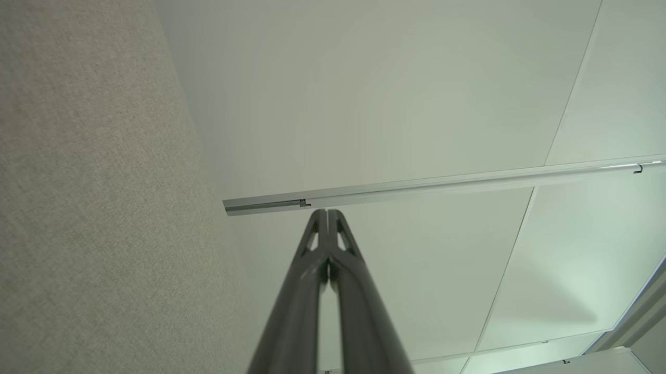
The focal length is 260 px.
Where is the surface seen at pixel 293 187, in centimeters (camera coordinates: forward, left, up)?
(75.5, 11.9, 2.5)

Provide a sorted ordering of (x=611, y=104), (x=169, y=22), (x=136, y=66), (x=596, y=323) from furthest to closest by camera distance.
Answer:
1. (x=596, y=323)
2. (x=611, y=104)
3. (x=169, y=22)
4. (x=136, y=66)

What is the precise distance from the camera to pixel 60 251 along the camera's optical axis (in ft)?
0.473

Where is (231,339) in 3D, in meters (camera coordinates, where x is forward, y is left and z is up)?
(0.376, 0.153, -0.217)

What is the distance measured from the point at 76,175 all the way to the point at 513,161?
957 millimetres

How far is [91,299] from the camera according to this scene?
0.160 meters

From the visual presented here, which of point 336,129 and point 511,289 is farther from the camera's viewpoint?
point 511,289

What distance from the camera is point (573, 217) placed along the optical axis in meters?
0.927

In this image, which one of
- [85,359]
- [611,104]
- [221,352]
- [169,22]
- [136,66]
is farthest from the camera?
[611,104]

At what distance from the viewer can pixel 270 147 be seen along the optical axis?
682mm

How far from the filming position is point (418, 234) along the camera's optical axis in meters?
0.900

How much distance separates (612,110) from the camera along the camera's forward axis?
72.1 cm

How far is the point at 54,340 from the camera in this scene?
13.4cm

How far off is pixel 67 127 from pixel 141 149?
0.237 feet

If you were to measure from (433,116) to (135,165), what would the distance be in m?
0.670

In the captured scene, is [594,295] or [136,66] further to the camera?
[594,295]

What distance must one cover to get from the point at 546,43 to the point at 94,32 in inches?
33.96

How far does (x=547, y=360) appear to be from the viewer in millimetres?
1541

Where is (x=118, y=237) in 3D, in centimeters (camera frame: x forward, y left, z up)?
(18.9, 16.4, -3.3)

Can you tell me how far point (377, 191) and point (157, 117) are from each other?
0.626 m

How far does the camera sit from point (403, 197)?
32.15 inches

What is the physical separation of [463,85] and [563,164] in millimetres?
471

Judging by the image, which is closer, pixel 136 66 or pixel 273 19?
pixel 136 66
